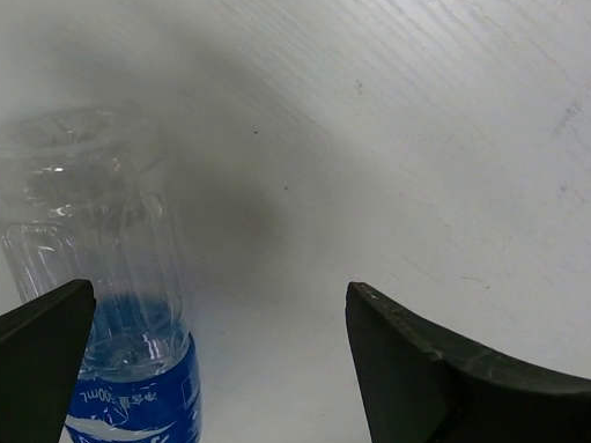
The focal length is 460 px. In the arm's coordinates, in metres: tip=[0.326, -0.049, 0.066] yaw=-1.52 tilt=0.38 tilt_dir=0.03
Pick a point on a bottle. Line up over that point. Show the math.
Bottle: pixel (68, 181)
Going straight down, the gripper lands at: (221, 214)
Offset right in the picture ≈ -0.065 m
Offset up in the picture ≈ 0.015 m
Picture right, in the arm's axes = (cos(yaw), sin(yaw)) = (cos(-1.52), sin(-1.52)) = (0.051, -0.999)
Picture up, in the arm's axes = (-sin(yaw), cos(yaw)) = (0.999, 0.051)
Move = offset right × picture right + offset up × picture up = -0.065 × (0.051, -0.999) + 0.015 × (0.999, 0.051) = (0.012, 0.066) m
Goal = tip + move = (0.326, -0.049) + (0.012, 0.066) = (0.338, 0.017) m
Distance to move = √(0.012² + 0.066²) = 0.067 m
Lined up already (within 0.02 m)? 0.067 ≥ 0.02, so no
